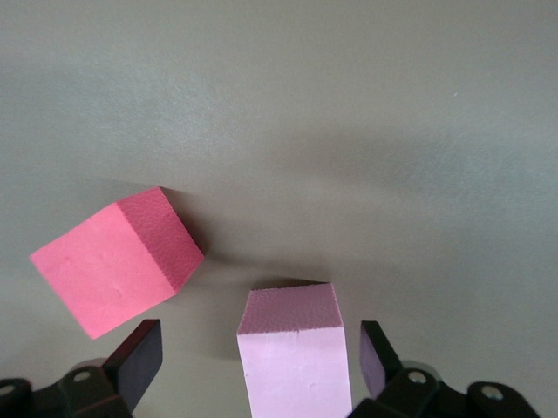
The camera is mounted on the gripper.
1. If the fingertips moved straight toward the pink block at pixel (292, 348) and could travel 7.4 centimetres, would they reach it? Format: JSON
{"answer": true}
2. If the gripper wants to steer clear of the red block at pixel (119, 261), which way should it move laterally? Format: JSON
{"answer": "right"}
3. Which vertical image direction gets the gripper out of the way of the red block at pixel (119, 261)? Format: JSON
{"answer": "down"}
